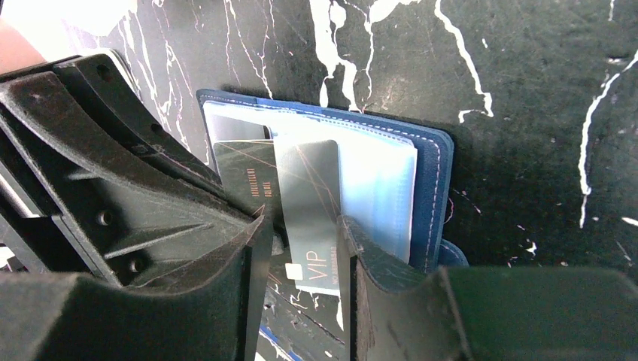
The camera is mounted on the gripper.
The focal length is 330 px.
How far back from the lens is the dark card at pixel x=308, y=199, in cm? 15.3 cm
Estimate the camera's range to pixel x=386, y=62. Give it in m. 0.111 m
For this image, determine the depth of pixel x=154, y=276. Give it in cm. 15.8 cm
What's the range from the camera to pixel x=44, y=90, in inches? 4.6 in
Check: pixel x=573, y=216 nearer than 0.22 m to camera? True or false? true
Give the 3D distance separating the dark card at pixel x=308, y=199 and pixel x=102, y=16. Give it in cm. 28.4 cm
